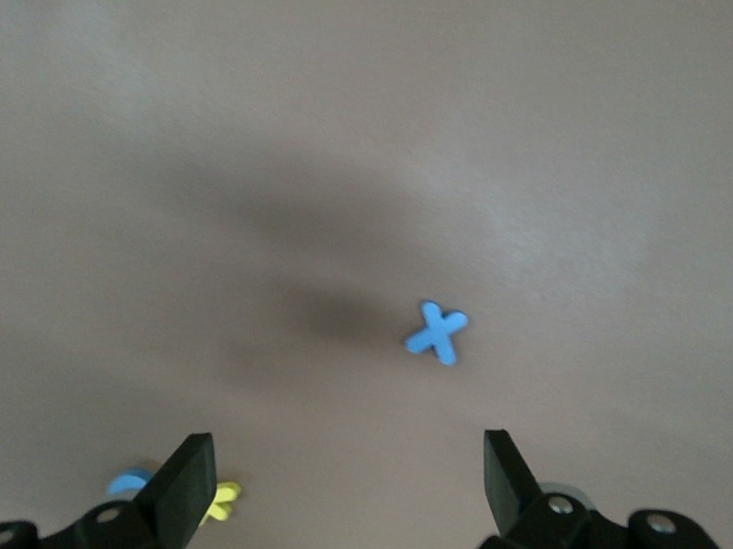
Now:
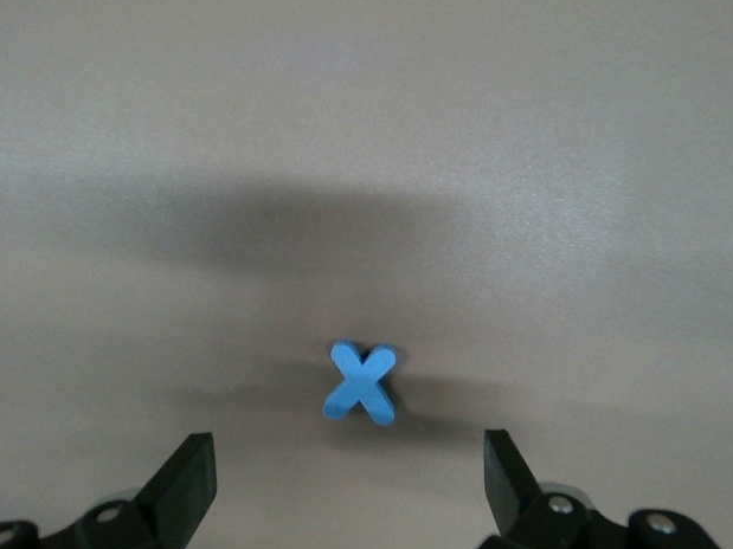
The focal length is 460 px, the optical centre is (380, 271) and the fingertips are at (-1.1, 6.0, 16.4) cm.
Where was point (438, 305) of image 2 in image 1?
[504, 293]
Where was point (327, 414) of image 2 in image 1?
[407, 347]
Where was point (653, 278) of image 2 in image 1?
[650, 310]
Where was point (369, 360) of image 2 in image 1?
[448, 319]
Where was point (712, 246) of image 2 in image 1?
[695, 299]
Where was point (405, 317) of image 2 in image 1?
[479, 295]
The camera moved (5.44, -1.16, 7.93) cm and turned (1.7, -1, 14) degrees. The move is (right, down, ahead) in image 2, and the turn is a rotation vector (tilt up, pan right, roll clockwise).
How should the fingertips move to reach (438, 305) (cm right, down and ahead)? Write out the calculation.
In image 1: (504, 293)
Lens distortion: small
Corrected for the turn = (504, 293) rotated by (-1.7, 1, -14) degrees = (516, 275)
Disparity in x = 516 - 438 = 78 px
Pixels from centre = 516 - 380 = 136 px
Depth = (focal length · move right - pixels from centre · move ahead) / disparity = (460 · 5.44 - 136 · 7.93) / 78 = (2502.4 - 1078.48) / 78 = 1423.92 / 78 = 18.3 cm
Right of the camera = (x - centre x) · depth / focal length = (438 - 380) · 18.3 / 460 = 2.3 cm
Down from the camera = (y - centre y) · depth / focal length = (305 - 271) · 18.3 / 460 = 1.4 cm
Offset = (right, down, depth) - fingertips = (2.3, 1.4, 18.3) - (-1.1, 6.0, 16.4) = (3.4, -4.6, 1.9) cm
Would closing now pinch that exact spot? no
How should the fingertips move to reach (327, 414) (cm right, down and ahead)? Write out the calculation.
In image 1: (407, 347)
Lens distortion: small
Corrected for the turn = (407, 347) rotated by (-1.7, 1, -14) degrees = (435, 351)
Disparity in x = 435 - 327 = 108 px
Pixels from centre = 435 - 380 = 55 px
Depth = (focal length · move right - pixels from centre · move ahead) / disparity = (460 · 5.44 - 55 · 7.93) / 108 = (2502.4 - 436.15) / 108 = 2066.25 / 108 = 19.1 cm
Right of the camera = (x - centre x) · depth / focal length = (327 - 380) · 19.1 / 460 = -2.2 cm
Down from the camera = (y - centre y) · depth / focal length = (414 - 271) · 19.1 / 460 = 5.9 cm
Offset = (right, down, depth) - fingertips = (-2.2, 5.9, 19.1) - (-1.1, 6.0, 16.4) = (-1.1, -0.1, 2.7) cm
Would closing now pinch that exact spot? no
